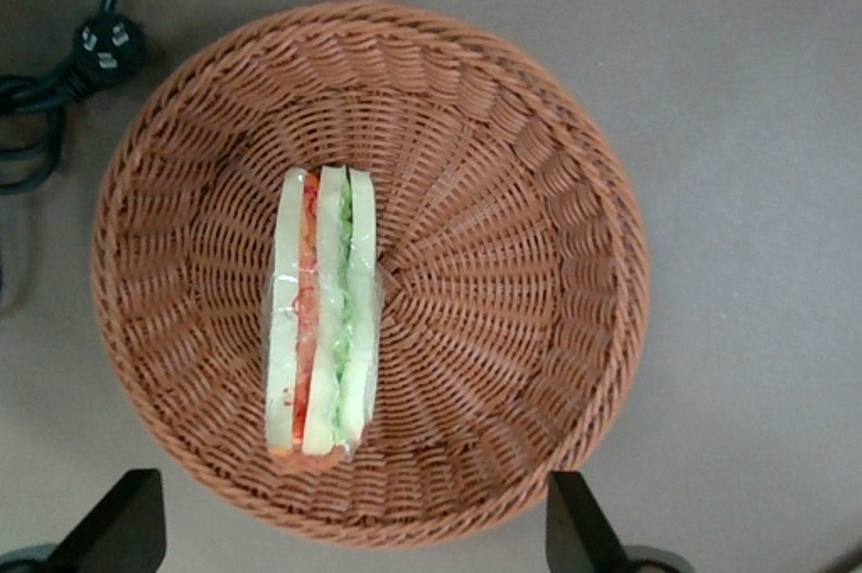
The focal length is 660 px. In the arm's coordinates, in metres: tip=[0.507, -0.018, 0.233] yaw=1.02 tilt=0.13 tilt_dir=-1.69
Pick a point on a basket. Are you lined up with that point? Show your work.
Basket: at (515, 263)
Going straight down, the gripper lands at: (428, 283)
Error right in the picture ≈ 0.048 m
Error up in the picture ≈ 0.012 m
Picture right, in the arm's axes = (cos(yaw), sin(yaw)) = (cos(1.02), sin(1.02)) = (0.523, 0.852)
Picture up, in the arm's axes = (-sin(yaw), cos(yaw)) = (-0.852, 0.523)
Move = error right * picture right + error up * picture up = 0.048 * (0.523, 0.852) + 0.012 * (-0.852, 0.523) = (0.015, 0.047) m
New position = tip + move = (0.507, -0.018) + (0.015, 0.047) = (0.522, 0.029) m
Length of the move = sqrt(0.015^2 + 0.047^2) = 0.049 m
Lined up (within 0.02 m)? 0.049 >= 0.02, so no
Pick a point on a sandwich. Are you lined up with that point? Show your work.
Sandwich: at (324, 280)
Going straight down, the gripper lands at: (428, 283)
Error right in the picture ≈ -0.044 m
Error up in the picture ≈ 0.015 m
Picture right, in the arm's axes = (cos(yaw), sin(yaw)) = (cos(1.02), sin(1.02)) = (0.523, 0.852)
Picture up, in the arm's axes = (-sin(yaw), cos(yaw)) = (-0.852, 0.523)
Move = error right * picture right + error up * picture up = -0.044 * (0.523, 0.852) + 0.015 * (-0.852, 0.523) = (-0.036, -0.030) m
New position = tip + move = (0.507, -0.018) + (-0.036, -0.030) = (0.471, -0.048) m
Length of the move = sqrt((-0.036)^2 + (-0.030)^2) = 0.047 m
Lined up (within 0.02 m)? 0.047 >= 0.02, so no
